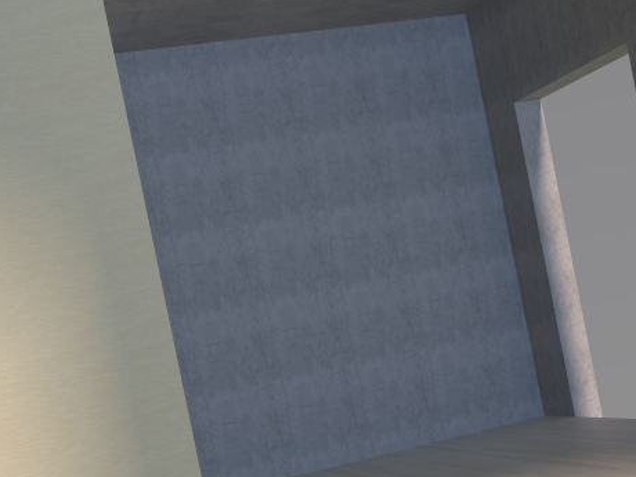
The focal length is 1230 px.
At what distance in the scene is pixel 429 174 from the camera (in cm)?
817

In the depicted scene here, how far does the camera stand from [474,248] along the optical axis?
819 cm

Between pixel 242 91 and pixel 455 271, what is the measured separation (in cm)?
180

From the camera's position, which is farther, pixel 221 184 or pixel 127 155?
pixel 221 184

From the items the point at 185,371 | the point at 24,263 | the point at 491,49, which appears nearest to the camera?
the point at 24,263

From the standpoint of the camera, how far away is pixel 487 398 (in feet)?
26.5

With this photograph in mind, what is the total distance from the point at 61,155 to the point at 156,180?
17.7 ft

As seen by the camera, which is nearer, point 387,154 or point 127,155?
point 127,155

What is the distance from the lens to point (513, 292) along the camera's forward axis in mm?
8230

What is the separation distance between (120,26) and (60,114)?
496 centimetres

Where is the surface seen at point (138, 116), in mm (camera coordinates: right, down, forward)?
(-1085, -733, 7698)

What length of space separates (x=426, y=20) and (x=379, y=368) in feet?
7.69

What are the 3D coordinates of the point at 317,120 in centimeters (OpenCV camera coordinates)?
(0, -75, 800)

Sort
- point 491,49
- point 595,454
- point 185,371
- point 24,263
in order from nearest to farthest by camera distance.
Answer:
point 24,263, point 595,454, point 185,371, point 491,49

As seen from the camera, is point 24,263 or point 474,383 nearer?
point 24,263

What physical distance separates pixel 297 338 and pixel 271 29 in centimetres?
193

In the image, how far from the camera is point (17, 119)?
229cm

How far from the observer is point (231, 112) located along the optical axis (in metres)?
7.86

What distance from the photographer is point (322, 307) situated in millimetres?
7862

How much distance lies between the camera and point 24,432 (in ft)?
7.28

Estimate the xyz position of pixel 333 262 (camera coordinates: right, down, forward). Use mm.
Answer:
(104, 153, 7916)

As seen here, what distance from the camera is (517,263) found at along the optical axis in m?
8.21

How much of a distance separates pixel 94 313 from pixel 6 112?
390 mm
